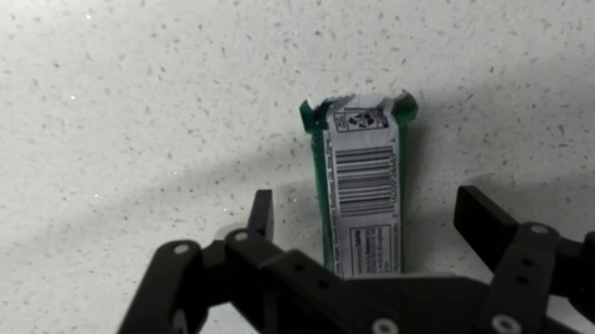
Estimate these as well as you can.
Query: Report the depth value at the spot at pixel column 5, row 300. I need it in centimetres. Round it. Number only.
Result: 20
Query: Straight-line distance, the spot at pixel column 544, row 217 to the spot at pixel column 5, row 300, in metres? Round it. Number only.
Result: 0.31
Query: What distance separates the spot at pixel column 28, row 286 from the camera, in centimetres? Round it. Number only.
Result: 20
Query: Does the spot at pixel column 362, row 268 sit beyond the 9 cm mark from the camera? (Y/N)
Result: Y
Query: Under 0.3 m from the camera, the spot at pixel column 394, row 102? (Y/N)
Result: Y
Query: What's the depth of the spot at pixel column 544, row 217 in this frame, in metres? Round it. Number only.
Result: 0.18
